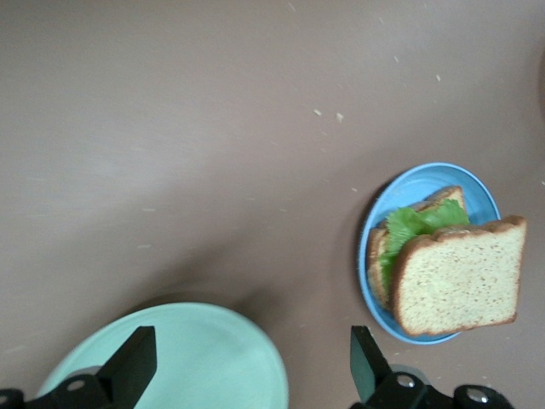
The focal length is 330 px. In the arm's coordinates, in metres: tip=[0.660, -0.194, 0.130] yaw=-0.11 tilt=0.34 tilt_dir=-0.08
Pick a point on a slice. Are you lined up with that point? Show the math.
Slice: at (456, 274)
Spot straight below the gripper: (210, 265)
Gap right in the image ~ 0.228 m
Gap up in the image ~ -0.018 m
Image right, in the arm's axes = (cos(yaw), sin(yaw)) = (cos(-0.11), sin(-0.11)) = (0.994, -0.110)
Image up, in the arm's axes = (-sin(yaw), cos(yaw)) = (0.110, 0.994)
Move = gap right * image right + gap up * image up = 0.228 * (0.994, -0.110) + (-0.018) * (0.110, 0.994) = (0.225, -0.043) m
Target = tip + move = (0.660, -0.194) + (0.225, -0.043) = (0.885, -0.237) m
Distance to move = sqrt(0.225**2 + (-0.043)**2) = 0.229 m
Lined up (within 0.02 m)? 0.229 >= 0.02, so no
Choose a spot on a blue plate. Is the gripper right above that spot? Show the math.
Blue plate: at (422, 181)
Spot straight below the gripper: (210, 265)
Gap right in the image ~ 0.236 m
Gap up in the image ~ 0.073 m
Image right, in the arm's axes = (cos(yaw), sin(yaw)) = (cos(-0.11), sin(-0.11)) = (0.994, -0.110)
Image up, in the arm's axes = (-sin(yaw), cos(yaw)) = (0.110, 0.994)
Move = gap right * image right + gap up * image up = 0.236 * (0.994, -0.110) + 0.073 * (0.110, 0.994) = (0.243, 0.047) m
Target = tip + move = (0.660, -0.194) + (0.243, 0.047) = (0.903, -0.147) m
Distance to move = sqrt(0.243**2 + 0.047**2) = 0.248 m
Lined up (within 0.02 m)? 0.248 >= 0.02, so no
